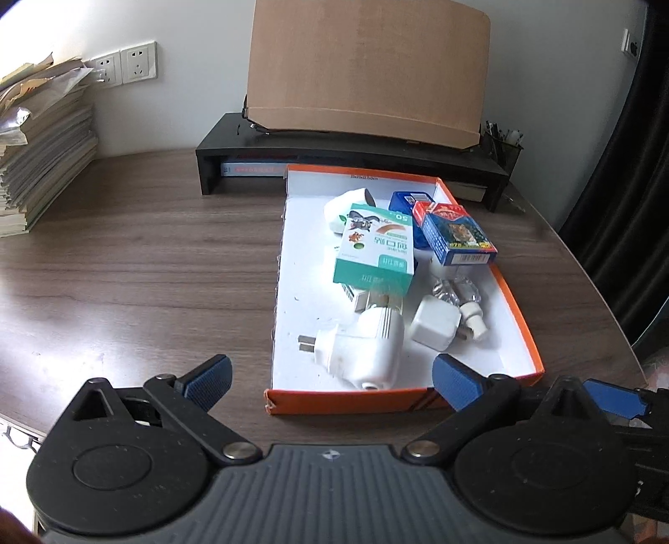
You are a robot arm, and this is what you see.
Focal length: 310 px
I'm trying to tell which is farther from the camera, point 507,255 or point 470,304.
Point 507,255

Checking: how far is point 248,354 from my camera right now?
26.2 cm

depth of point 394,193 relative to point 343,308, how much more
10.7 cm

